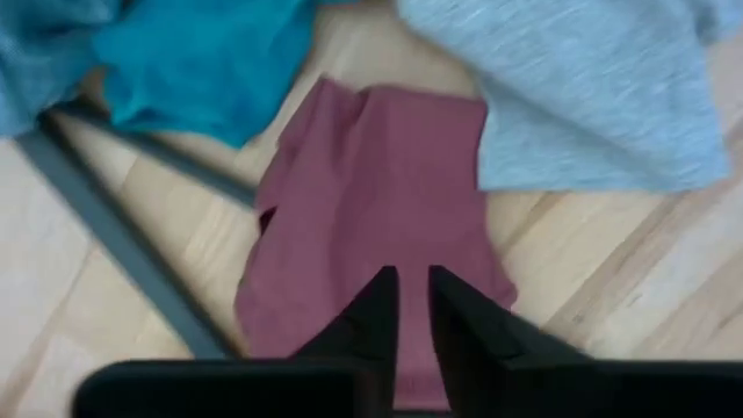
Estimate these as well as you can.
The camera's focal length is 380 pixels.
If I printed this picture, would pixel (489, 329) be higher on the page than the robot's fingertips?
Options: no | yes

no

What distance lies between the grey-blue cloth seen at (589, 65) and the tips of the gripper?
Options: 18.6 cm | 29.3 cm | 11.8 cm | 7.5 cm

11.8 cm

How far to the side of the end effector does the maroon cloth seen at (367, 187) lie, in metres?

left by 0.014 m

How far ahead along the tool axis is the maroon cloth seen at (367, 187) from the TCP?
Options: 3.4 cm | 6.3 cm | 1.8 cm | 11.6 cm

6.3 cm

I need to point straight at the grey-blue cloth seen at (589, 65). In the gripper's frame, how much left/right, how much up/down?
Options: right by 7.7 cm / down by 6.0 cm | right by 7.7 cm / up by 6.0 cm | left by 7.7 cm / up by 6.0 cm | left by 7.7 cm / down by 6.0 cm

right by 7.7 cm / up by 6.0 cm

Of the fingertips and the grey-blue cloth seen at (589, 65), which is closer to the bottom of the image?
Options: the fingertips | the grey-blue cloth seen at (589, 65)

the fingertips

